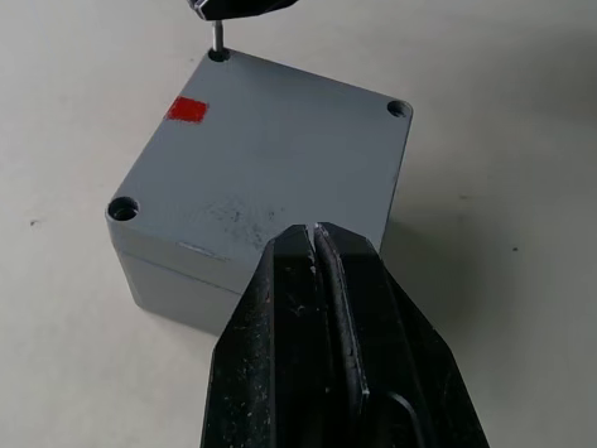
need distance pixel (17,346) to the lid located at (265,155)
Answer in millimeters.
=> About 104 millimeters.
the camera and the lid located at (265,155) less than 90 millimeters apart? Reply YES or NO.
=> NO.
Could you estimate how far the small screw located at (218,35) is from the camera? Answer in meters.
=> About 0.16 meters.
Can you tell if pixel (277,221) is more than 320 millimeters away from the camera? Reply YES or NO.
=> NO.
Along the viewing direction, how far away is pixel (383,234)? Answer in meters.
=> About 0.14 meters.
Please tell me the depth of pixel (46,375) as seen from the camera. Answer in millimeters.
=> About 157 millimeters.
